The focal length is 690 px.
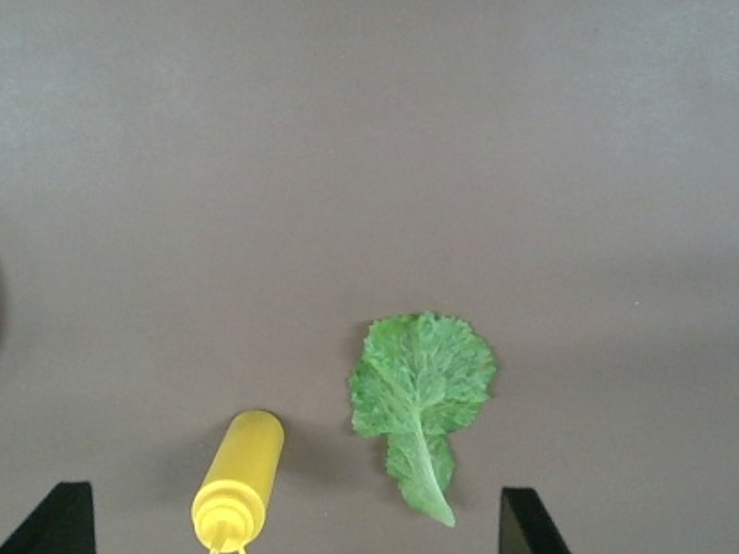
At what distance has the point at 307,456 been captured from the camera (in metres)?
0.59

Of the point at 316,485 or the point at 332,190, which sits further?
the point at 316,485

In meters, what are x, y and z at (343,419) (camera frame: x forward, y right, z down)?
(0.581, -0.022, 0.118)

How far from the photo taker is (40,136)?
53.5 centimetres

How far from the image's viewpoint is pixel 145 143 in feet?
1.76

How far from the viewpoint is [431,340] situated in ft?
1.82

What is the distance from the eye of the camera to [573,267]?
561 mm

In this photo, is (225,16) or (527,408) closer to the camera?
(225,16)

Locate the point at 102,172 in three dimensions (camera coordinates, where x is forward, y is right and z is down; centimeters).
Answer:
(54.0, -21.3, -8.3)

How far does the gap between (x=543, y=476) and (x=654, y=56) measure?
35.2cm

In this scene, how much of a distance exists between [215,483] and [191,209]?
0.22 metres

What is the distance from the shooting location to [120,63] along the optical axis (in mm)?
526

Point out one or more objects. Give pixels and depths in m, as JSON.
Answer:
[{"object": "lettuce", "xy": [422, 383], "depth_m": 0.555}]

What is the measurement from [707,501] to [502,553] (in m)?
0.54

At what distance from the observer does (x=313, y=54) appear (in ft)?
1.73

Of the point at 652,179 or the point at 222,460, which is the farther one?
the point at 652,179

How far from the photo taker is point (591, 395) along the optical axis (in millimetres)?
581

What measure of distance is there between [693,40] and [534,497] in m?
0.50
